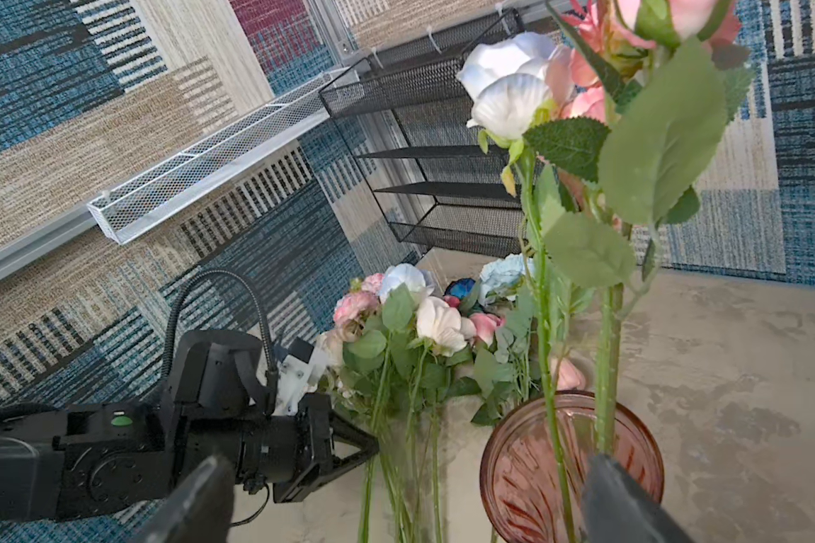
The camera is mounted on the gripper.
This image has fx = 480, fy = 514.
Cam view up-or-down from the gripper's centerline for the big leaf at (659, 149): Up.
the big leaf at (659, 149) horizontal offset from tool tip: 10.5 cm to the right.
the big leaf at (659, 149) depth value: 20.4 cm.
